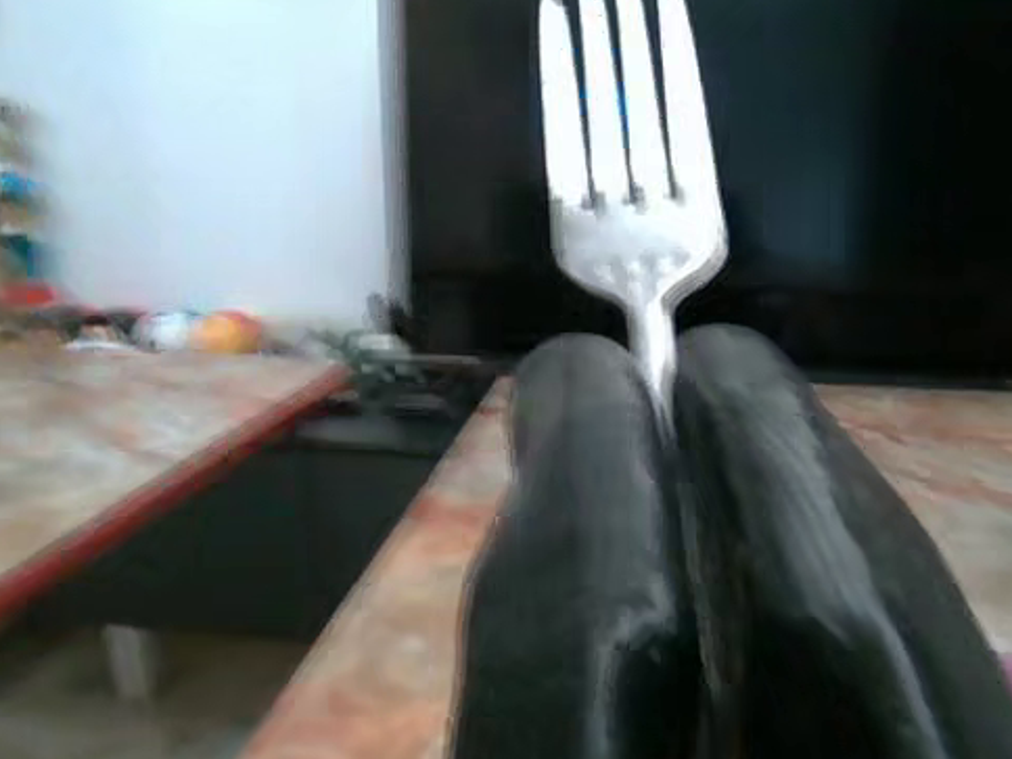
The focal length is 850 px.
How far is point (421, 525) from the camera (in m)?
0.609
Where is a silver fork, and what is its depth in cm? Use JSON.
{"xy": [638, 222], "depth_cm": 11.4}
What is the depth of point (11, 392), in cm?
93.5
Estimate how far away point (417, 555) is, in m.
0.563
